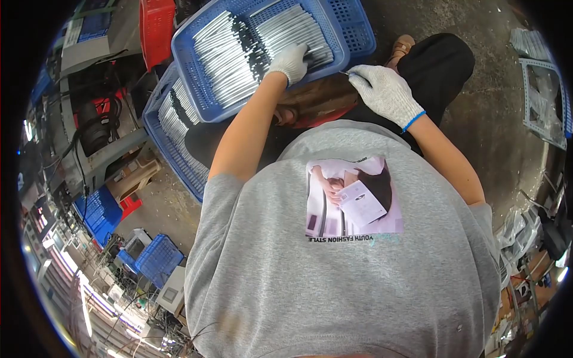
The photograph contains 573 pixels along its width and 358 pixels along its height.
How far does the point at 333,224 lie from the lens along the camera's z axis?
0.17 m

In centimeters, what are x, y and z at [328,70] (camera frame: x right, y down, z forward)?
(6.2, -22.9, 33.4)

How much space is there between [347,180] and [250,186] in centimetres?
11.1

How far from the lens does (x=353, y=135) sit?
0.843ft

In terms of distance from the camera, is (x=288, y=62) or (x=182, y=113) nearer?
(x=288, y=62)

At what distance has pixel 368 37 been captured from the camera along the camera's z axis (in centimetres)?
36.3

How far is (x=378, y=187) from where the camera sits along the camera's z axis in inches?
6.38

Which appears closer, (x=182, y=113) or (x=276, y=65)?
(x=276, y=65)

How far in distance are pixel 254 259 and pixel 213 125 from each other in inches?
16.68

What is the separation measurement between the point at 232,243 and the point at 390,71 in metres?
0.30

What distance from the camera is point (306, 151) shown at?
308 millimetres

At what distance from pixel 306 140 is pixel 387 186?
0.18 m

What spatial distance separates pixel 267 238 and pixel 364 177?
0.369 ft

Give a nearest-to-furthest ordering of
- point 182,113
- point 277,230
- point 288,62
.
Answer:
point 277,230 < point 288,62 < point 182,113

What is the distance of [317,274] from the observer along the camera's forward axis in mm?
140

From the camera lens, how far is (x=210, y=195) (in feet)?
0.79

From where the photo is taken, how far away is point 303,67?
336 millimetres

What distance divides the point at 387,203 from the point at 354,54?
0.46 meters

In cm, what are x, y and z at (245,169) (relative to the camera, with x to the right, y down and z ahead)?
(-9.1, -1.7, 30.0)

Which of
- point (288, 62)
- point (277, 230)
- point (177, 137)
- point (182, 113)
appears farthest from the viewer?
point (177, 137)

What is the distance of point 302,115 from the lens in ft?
2.41

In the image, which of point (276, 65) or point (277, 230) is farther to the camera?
point (276, 65)

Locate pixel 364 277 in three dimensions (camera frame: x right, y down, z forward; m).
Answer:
(0.055, 0.083, 0.132)
